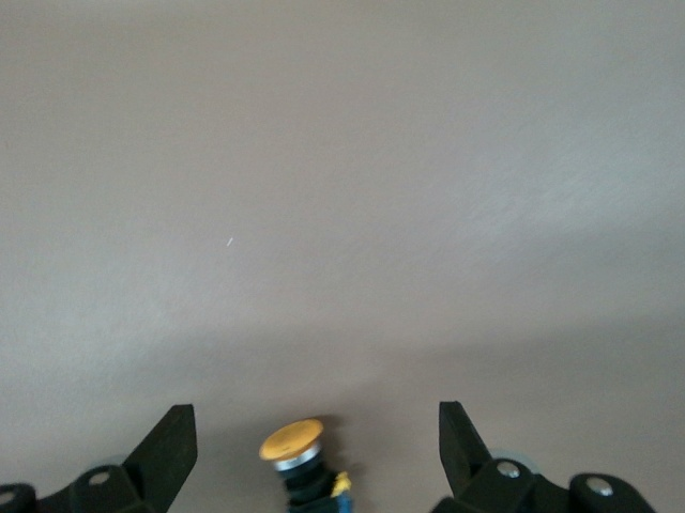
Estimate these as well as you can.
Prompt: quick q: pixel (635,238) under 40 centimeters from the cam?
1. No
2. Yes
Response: 2.

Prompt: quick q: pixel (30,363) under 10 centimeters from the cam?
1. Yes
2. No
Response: 2.

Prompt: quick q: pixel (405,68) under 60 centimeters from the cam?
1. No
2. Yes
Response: 2.

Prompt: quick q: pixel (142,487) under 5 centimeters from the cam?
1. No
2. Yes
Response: 1.

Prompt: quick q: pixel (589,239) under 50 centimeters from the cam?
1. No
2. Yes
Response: 2.

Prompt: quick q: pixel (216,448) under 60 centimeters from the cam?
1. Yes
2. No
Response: 1.

